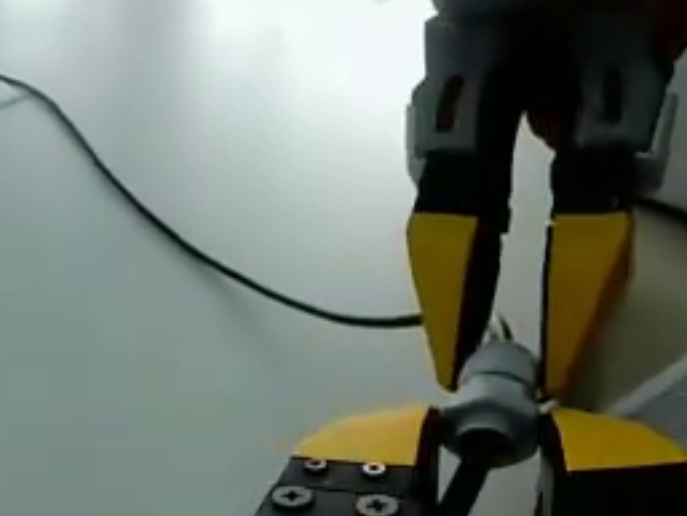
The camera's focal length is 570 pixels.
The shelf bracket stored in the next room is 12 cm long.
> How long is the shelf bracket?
12 cm
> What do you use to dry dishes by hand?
A tea towel
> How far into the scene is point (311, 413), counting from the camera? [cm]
32.1 cm
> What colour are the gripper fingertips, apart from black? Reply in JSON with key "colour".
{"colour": "yellow"}
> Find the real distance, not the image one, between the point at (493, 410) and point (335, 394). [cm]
23.2 cm
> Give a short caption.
Two robot grippers holding a grey part
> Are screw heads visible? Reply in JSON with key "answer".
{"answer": "yes"}
